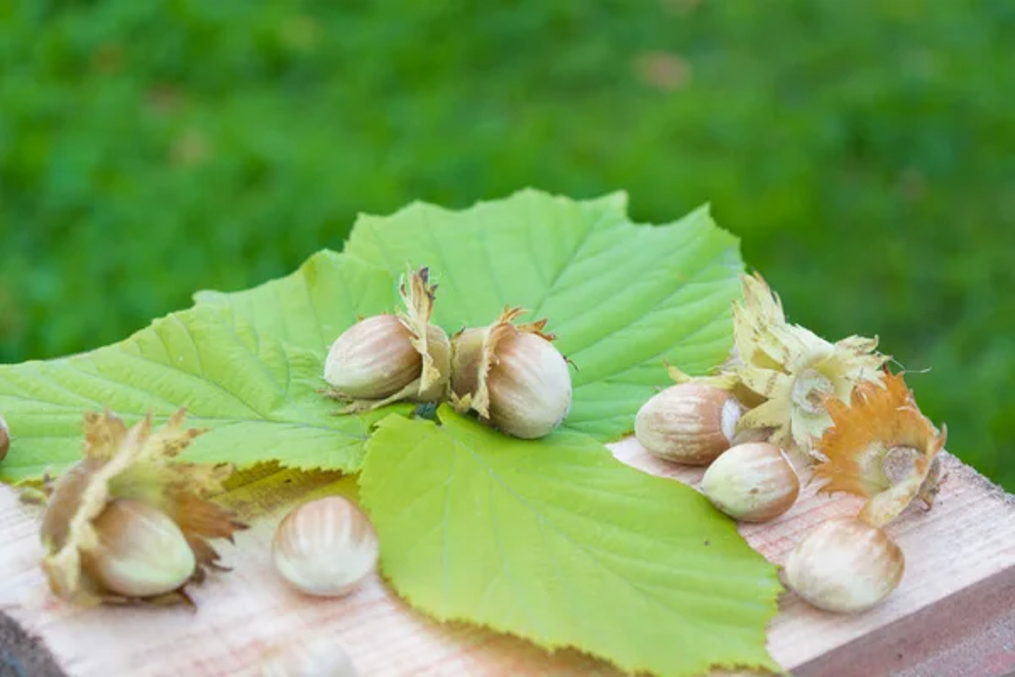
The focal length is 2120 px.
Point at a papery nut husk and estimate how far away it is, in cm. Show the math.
Pixel: (131, 481)
Edges: (41, 564), (202, 432)
Size in pixels = √((202 − 41)² + (564 − 432)²) = 208 px
Actual size ≈ 3.4 cm
Distance = focal length × actual size / size in pixels = 2120 × 3.4 / 208 = 34.7 cm
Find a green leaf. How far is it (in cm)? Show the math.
Pixel: (576, 285)
Edges: (356, 224), (731, 332)
Size in pixels = √((731 − 356)² + (332 − 224)²) = 390 px
Actual size ≈ 8.1 cm
Distance = focal length × actual size / size in pixels = 2120 × 8.1 / 390 = 44.0 cm
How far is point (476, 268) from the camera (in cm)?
44.1
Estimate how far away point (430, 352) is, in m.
0.38
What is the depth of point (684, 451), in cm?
38.9
